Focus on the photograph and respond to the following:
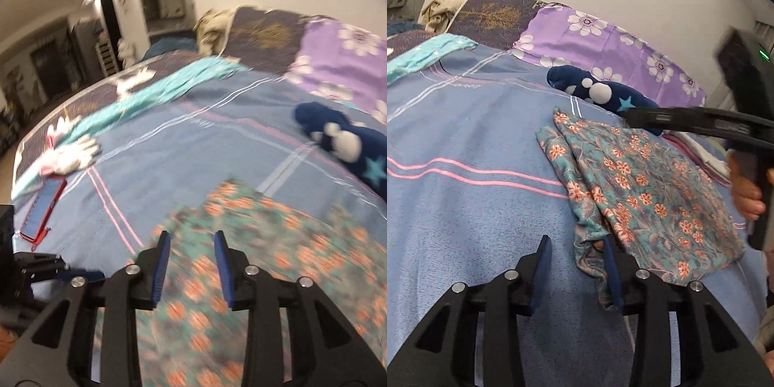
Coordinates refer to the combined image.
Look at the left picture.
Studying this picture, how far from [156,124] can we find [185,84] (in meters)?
0.219

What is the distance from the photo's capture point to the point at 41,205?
30.0 centimetres

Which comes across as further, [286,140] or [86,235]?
[286,140]

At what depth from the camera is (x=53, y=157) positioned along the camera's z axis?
0.346 m

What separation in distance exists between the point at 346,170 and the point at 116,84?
78.9 centimetres

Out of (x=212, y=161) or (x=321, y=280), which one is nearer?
(x=321, y=280)

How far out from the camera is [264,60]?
0.765m

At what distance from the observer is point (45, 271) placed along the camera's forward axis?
0.472 ft

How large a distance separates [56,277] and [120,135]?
1.162 feet

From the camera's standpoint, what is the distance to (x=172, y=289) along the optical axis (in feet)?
0.552

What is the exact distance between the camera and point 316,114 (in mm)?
300

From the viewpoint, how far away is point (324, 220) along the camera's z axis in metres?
0.189

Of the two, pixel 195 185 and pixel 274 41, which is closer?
pixel 195 185

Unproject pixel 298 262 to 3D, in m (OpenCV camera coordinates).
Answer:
(0.115, 0.076, 0.165)

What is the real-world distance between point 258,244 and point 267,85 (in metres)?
0.584

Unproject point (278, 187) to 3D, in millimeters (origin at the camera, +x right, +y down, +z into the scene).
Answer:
(123, -9, 242)

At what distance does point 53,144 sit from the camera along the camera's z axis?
1.221 feet
